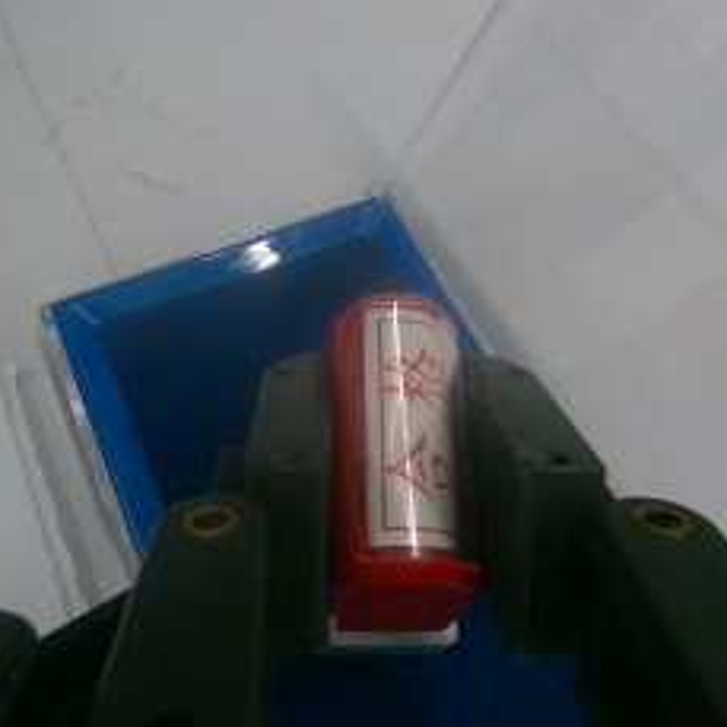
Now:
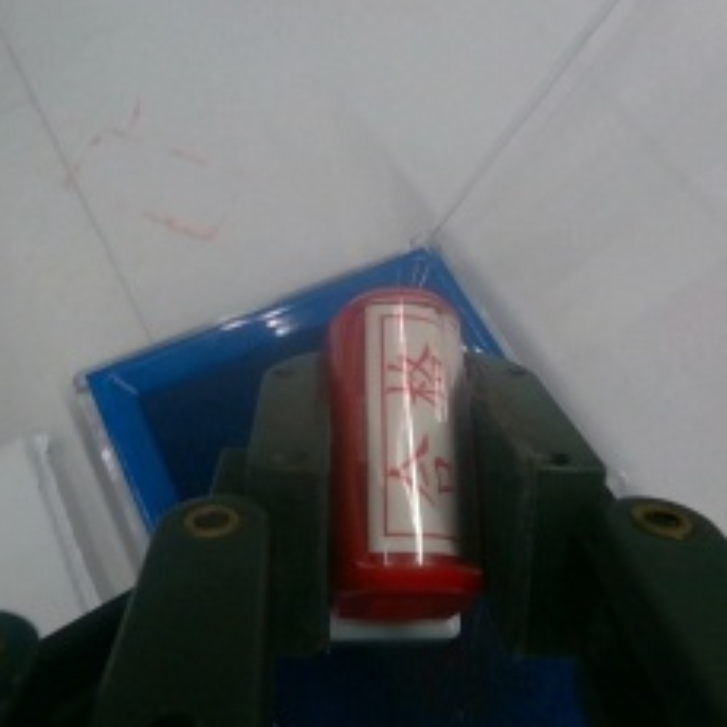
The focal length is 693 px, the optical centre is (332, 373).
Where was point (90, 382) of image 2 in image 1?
[55, 313]
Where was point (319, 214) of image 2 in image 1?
[285, 171]
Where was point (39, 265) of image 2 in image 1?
[18, 213]
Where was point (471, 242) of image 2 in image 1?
[430, 199]
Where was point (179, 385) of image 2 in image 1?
[137, 317]
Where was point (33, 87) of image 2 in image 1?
[20, 52]
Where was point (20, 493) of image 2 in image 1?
out of view
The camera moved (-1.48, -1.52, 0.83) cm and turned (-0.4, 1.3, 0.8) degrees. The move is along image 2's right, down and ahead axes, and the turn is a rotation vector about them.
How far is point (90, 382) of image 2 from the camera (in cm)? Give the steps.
In image 1: (55, 313)
Lens distortion: small
Without the rotation = (55, 313) rotated by (0.4, -1.3, -0.8) degrees = (36, 312)
Disparity in y = 312 - 382 = -70 px
Pixels from centre = 312 - 373 = -61 px
Depth = (focal length * move down - pixels from centre * move ahead) / disparity = (693 * (-1.52) - (-61) * 0.83) / (-70) = (-1053.36 - (-50.63)) / (-70) = -1002.73 / (-70) = 14.3 cm
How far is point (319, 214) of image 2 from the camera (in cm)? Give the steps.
In image 1: (285, 171)
Lens distortion: small
Without the rotation = (285, 171) rotated by (0.4, -1.3, -0.8) degrees = (266, 166)
Disparity in x = 266 - 319 = -53 px
Pixels from centre = 266 - 332 = -66 px
Depth = (focal length * move right - pixels from centre * move ahead) / disparity = (693 * (-1.48) - (-66) * 0.83) / (-53) = (-1025.64 - (-54.78)) / (-53) = -970.86 / (-53) = 18.3 cm
